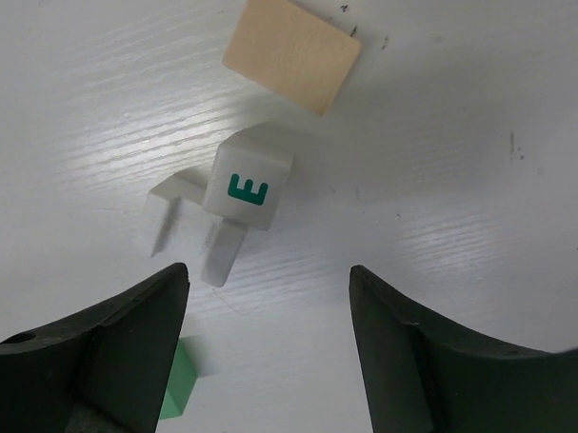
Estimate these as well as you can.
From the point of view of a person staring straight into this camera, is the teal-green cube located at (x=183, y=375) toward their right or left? right
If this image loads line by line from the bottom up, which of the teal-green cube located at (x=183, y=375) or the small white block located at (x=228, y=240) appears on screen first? the teal-green cube
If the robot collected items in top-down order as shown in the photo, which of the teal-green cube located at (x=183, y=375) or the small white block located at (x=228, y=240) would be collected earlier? the small white block
